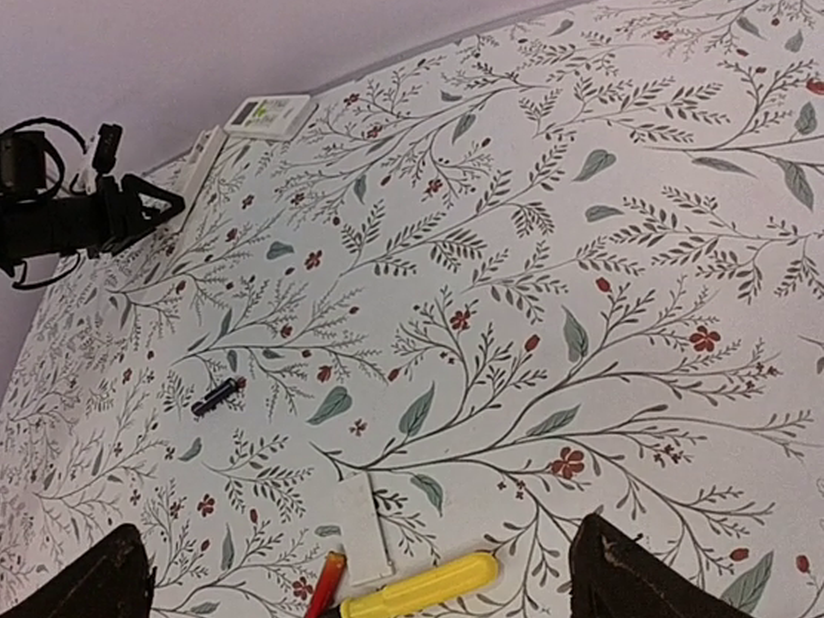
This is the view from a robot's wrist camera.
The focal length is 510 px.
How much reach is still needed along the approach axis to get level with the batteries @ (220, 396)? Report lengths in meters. 0.237 meters.
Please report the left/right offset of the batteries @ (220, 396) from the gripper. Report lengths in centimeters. Left: 9.9 centimeters.
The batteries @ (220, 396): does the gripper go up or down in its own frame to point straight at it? Down.
